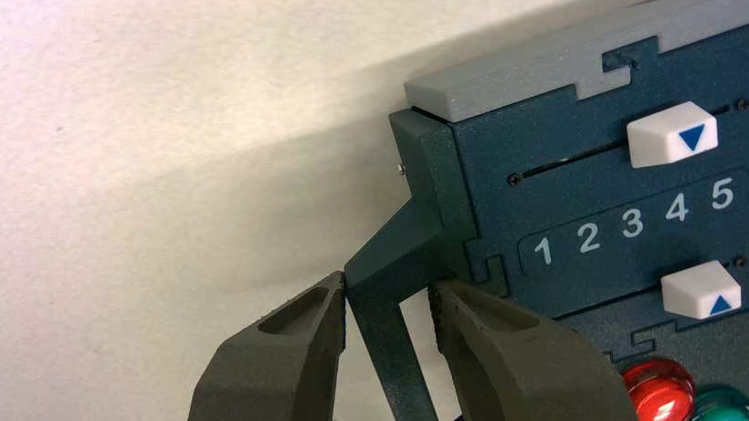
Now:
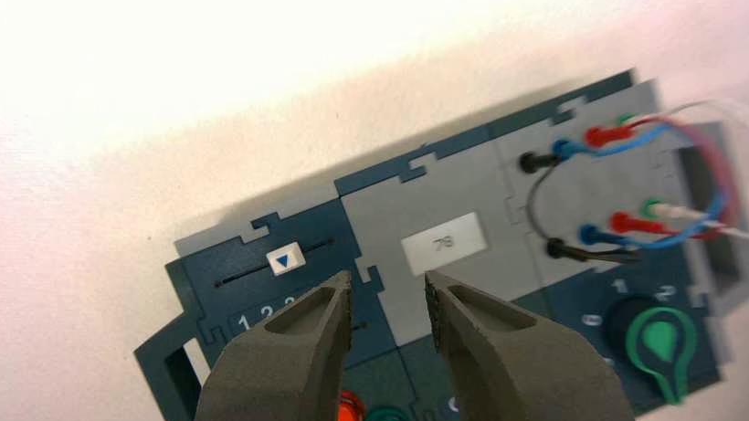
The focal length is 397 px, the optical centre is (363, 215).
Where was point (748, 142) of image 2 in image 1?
out of view
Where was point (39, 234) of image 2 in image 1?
out of view
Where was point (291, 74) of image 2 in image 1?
out of view
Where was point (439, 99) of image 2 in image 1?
out of view
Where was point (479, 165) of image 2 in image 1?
out of view
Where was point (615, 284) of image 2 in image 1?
out of view
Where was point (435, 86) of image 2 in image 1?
out of view
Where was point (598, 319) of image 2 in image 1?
out of view
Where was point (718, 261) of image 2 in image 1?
out of view
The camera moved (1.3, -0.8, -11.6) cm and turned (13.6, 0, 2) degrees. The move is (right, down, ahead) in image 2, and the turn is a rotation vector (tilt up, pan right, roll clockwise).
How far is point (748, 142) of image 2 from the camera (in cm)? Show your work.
Same point in image 1: out of view, so can't triangulate
Depth ≈ 34.3 cm
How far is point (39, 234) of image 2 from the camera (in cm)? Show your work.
Same point in image 1: out of view, so can't triangulate
Depth ≈ 30.2 cm
